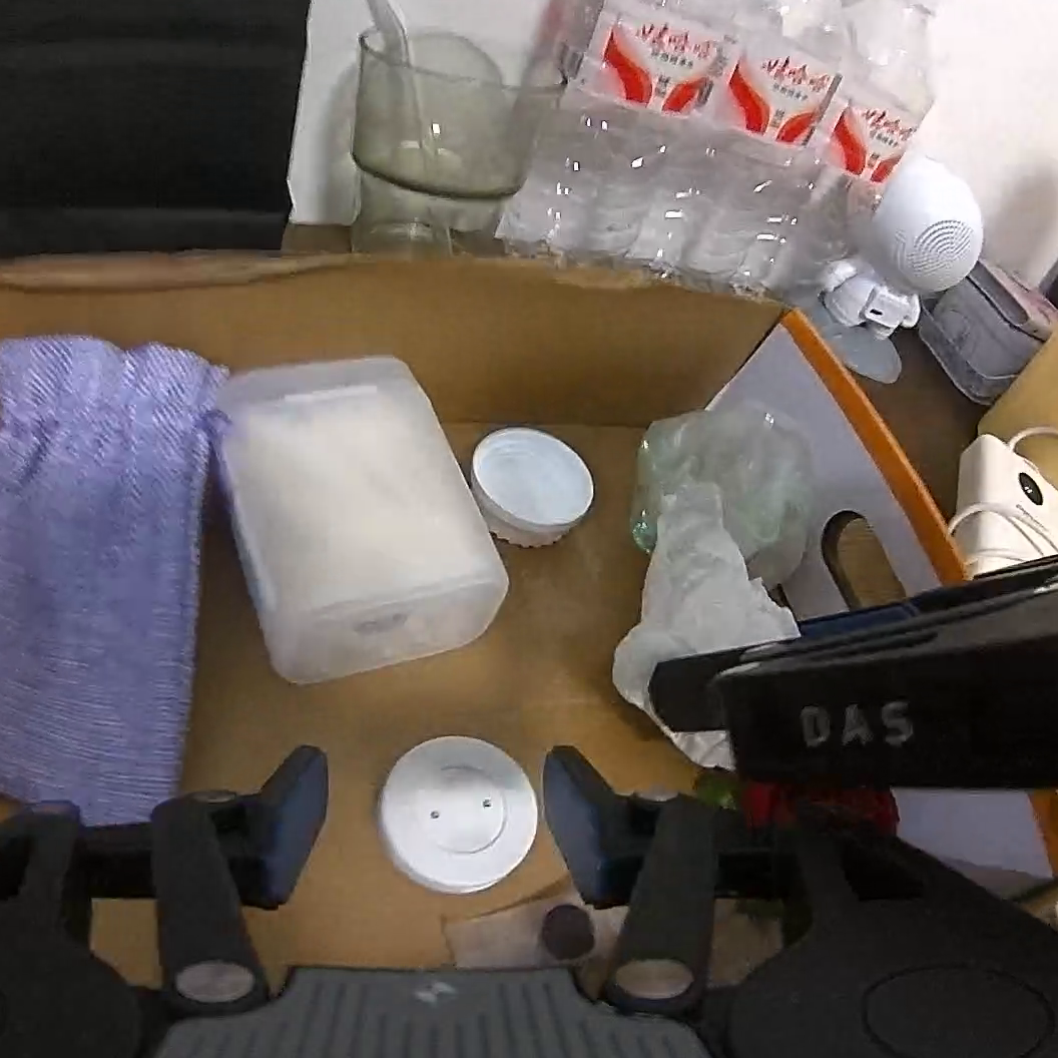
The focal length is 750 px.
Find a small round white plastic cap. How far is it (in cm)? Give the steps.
Position in the image: (460, 815)
Opposite edges: (386, 779), (529, 851)
Size in the image = sqrt((529 - 386)**2 + (851 - 779)**2) = 160 px
Physical size ~ 4.1 cm
Distance = focal length * physical size / size in the image = 750 * 4.1 / 160 = 19.2 cm
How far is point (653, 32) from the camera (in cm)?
23.1
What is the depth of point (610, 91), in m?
0.255
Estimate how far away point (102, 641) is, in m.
0.183
